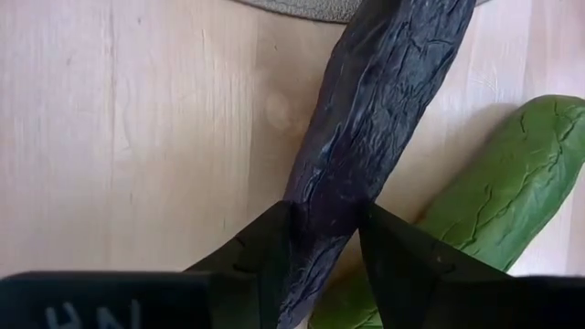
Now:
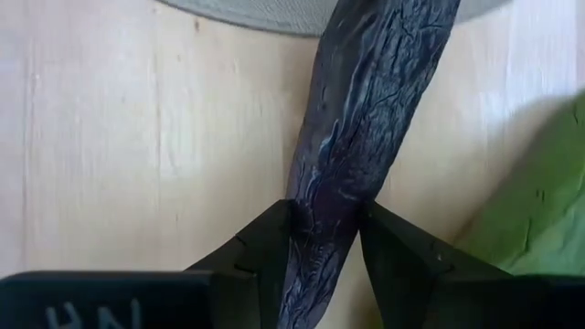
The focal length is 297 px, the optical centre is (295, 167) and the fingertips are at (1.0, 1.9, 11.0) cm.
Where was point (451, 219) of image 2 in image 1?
[408, 208]
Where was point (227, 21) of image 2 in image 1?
out of view
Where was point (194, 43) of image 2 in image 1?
[158, 7]
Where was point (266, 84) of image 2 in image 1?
[238, 61]
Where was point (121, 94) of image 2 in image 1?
[66, 55]
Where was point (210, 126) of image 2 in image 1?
[173, 101]
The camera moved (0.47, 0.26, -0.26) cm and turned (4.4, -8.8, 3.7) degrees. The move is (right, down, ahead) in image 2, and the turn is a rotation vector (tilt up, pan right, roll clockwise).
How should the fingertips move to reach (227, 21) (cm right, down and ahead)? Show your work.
Same point in image 1: out of view, so can't triangulate
Estimated depth: about 10.5 cm
Right of the camera = (x - centre x) * depth / focal length = (227 - 295) * 10.5 / 297 = -2.4 cm
Down from the camera = (y - centre y) * depth / focal length = (21 - 167) * 10.5 / 297 = -5.2 cm
Offset = (right, down, depth) - fingertips = (-2.4, -5.2, 10.5) - (1.0, 1.9, 11.0) = (-3.4, -7.1, -0.5) cm
Would the fingertips close on that exact spot? no
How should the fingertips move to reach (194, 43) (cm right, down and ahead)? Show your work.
Same point in image 1: (158, 7)
Lens distortion: small
Without the rotation = (158, 7) rotated by (-4.4, 8.8, -3.7) degrees = (205, 50)
Shift in x = 205 - 194 = 11 px
Pixels from centre = 205 - 295 = -90 px
Depth = (focal length * move right - pixels from centre * move ahead) / shift = (297 * 0.47 - (-90) * (-0.26)) / 11 = (139.59 - 23.4) / 11 = 116.19 / 11 = 10.6 cm
Right of the camera = (x - centre x) * depth / focal length = (194 - 295) * 10.6 / 297 = -3.6 cm
Down from the camera = (y - centre y) * depth / focal length = (43 - 167) * 10.6 / 297 = -4.4 cm
Offset = (right, down, depth) - fingertips = (-3.6, -4.4, 10.6) - (1.0, 1.9, 11.0) = (-4.6, -6.3, -0.4) cm
Would the fingertips close on that exact spot? no
